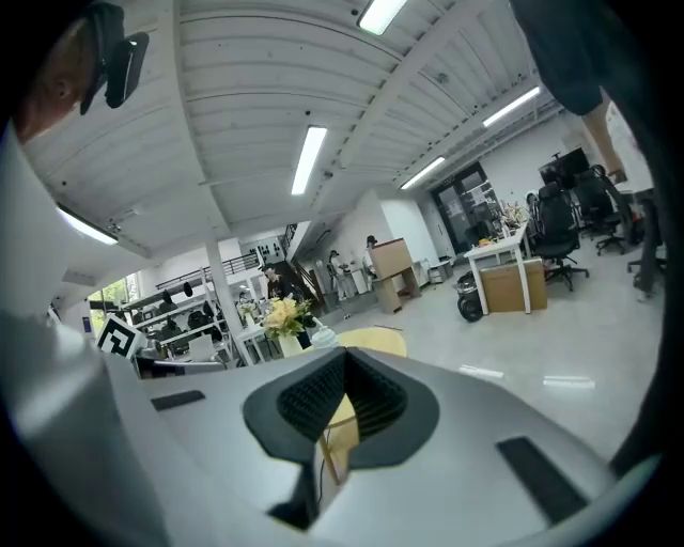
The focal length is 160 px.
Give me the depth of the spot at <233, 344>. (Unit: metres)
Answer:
2.548 metres
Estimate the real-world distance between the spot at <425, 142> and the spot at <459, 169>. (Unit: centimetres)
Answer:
165.5 centimetres
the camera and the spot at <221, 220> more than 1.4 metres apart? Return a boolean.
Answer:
true
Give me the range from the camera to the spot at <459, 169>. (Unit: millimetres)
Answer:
3340 millimetres
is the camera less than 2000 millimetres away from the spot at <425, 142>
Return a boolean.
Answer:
false
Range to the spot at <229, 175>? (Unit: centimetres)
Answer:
175.8 centimetres
